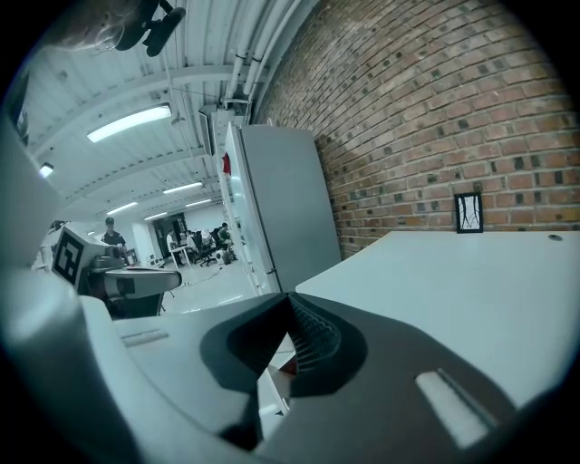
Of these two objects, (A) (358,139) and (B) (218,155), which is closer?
(A) (358,139)

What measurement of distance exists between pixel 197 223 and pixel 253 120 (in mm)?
3389

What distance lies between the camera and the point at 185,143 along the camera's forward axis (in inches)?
82.17

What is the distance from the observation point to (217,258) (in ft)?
11.96

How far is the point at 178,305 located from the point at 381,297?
264.9 centimetres

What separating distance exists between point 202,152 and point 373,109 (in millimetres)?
3201

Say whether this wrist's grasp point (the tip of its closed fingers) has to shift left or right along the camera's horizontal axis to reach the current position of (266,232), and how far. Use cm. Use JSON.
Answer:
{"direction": "left", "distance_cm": 11.6}

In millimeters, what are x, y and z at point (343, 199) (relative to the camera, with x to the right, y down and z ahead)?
(350, -177, 873)

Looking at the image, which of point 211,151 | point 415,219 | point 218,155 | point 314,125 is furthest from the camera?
point 211,151

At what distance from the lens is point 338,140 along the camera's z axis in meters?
0.76

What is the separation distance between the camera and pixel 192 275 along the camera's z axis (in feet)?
9.65

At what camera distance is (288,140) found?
761 millimetres

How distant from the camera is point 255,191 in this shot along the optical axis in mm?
672

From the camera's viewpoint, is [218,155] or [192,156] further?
[192,156]

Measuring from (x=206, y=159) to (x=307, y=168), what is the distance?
125.16 inches

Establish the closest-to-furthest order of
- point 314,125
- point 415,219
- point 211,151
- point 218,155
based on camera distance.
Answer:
point 415,219 < point 314,125 < point 218,155 < point 211,151

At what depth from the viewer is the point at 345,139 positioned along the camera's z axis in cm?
70.6

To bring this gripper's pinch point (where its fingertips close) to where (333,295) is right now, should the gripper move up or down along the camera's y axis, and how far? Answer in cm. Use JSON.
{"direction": "down", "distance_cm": 12.0}

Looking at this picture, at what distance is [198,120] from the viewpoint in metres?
1.69

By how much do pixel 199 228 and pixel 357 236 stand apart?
437.5 cm

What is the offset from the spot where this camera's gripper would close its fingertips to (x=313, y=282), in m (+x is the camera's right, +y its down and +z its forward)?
(0.075, 0.118, 0.289)

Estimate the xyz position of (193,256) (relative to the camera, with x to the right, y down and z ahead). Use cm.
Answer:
(-338.0, 103.9, 412.2)

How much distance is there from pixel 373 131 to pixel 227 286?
267.5 centimetres

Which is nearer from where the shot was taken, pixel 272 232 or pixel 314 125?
pixel 272 232

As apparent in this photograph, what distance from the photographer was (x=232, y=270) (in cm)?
291.3

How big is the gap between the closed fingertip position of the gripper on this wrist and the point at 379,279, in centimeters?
33.2

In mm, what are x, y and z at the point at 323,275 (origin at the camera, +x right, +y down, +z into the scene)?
(104, 160, 419)
